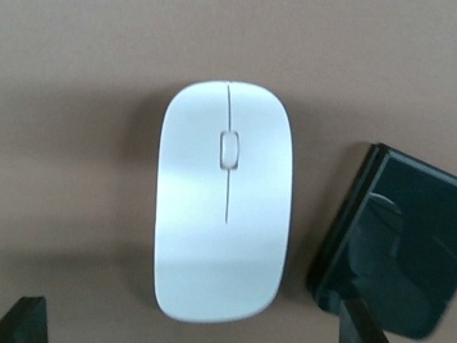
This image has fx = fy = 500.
If you had to move the black phone by hand to line it up with the gripper, which sideways direction in the image would you move it? left
Can you tell me if the white mouse is right or left of the black phone in this shot? left
